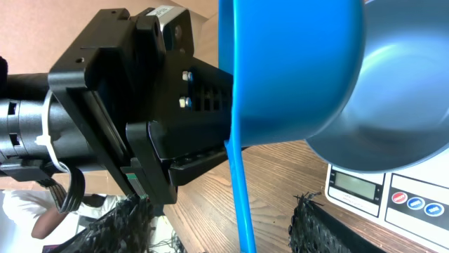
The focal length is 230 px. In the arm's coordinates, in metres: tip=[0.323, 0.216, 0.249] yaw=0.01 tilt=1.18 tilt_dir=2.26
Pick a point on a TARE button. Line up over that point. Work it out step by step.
TARE button: at (433, 209)
Spot straight below the gripper: (433, 213)
Offset right in the picture ≈ 0.001 m
Offset up in the picture ≈ 0.004 m
Picture right, in the arm's axes = (cos(yaw), sin(yaw)) = (cos(0.01), sin(0.01)) = (1.000, 0.010)
Picture up, in the arm's axes = (-sin(yaw), cos(yaw)) = (-0.010, 1.000)
Move = offset right * picture right + offset up * picture up = 0.001 * (1.000, 0.010) + 0.004 * (-0.010, 1.000) = (0.001, 0.004) m
New position = tip + move = (0.323, 0.216) + (0.001, 0.004) = (0.324, 0.220) m
Distance to move = sqrt(0.001^2 + 0.004^2) = 0.004 m
Already lined up (within 0.02 m)? 0.004 < 0.02, so yes
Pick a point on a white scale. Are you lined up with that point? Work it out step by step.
White scale: at (400, 199)
Spot straight below the gripper: (433, 213)
Offset right in the picture ≈ -0.024 m
Offset up in the picture ≈ 0.014 m
Picture right, in the arm's axes = (cos(yaw), sin(yaw)) = (cos(0.01), sin(0.01)) = (1.000, 0.010)
Picture up, in the arm's axes = (-sin(yaw), cos(yaw)) = (-0.010, 1.000)
Move = offset right * picture right + offset up * picture up = -0.024 * (1.000, 0.010) + 0.014 * (-0.010, 1.000) = (-0.024, 0.014) m
New position = tip + move = (0.323, 0.216) + (-0.024, 0.014) = (0.299, 0.230) m
Distance to move = sqrt((-0.024)^2 + 0.014^2) = 0.028 m
Lined up (within 0.02 m)? 0.028 >= 0.02, so no
